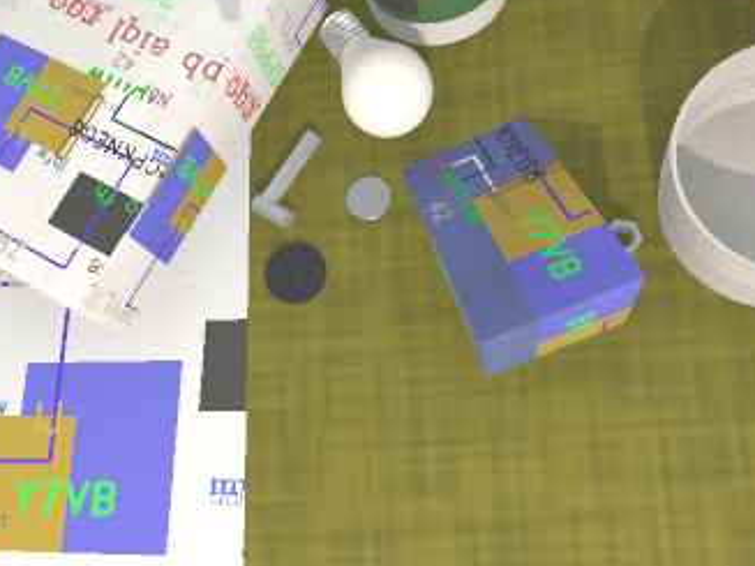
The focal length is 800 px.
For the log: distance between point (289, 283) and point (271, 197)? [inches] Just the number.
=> 1.4
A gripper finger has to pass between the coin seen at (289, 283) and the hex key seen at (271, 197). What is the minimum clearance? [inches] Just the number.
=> 0.3
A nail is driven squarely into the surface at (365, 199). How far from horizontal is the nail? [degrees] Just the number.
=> 90
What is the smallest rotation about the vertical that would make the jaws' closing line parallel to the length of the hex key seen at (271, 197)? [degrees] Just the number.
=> 54
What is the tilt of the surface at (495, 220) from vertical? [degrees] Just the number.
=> 60
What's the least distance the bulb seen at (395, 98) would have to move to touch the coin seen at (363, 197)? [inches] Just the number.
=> 0.6
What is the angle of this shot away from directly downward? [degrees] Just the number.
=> 21
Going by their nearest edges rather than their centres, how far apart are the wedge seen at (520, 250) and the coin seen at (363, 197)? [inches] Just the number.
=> 0.3
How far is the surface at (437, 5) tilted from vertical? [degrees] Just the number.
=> 0
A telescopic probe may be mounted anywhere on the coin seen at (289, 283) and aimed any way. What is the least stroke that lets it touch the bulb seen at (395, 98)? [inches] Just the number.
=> 2.0
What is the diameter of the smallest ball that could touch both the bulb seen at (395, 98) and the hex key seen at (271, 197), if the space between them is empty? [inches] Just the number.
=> 0.7
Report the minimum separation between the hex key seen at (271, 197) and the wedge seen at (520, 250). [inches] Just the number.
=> 1.4
